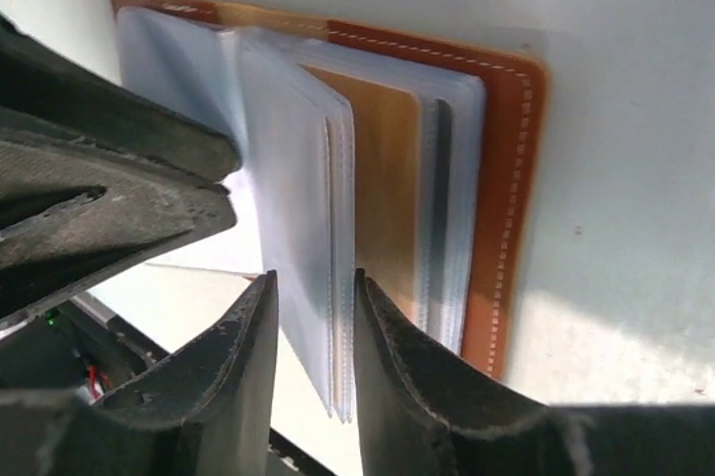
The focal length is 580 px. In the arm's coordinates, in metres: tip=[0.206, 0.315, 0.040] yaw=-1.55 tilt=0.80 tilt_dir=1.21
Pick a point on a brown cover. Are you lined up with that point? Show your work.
Brown cover: at (512, 75)
Going straight down, the gripper lands at: (321, 282)
Offset right in the image ≈ 0.031 m
Offset up in the image ≈ 0.059 m
Image right, in the arm's axes = (cos(yaw), sin(yaw)) = (cos(-1.55), sin(-1.55)) = (0.021, -1.000)
Image up, in the arm's axes = (-sin(yaw), cos(yaw)) = (1.000, 0.021)
Move = offset right * image right + offset up * image up = 0.031 * (0.021, -1.000) + 0.059 * (1.000, 0.021) = (0.060, -0.030) m
New position = tip + move = (0.206, 0.315) + (0.060, -0.030) = (0.266, 0.285) m
Length of the move = sqrt(0.060^2 + (-0.030)^2) = 0.067 m
Lined up (within 0.02 m)? 0.067 >= 0.02, so no
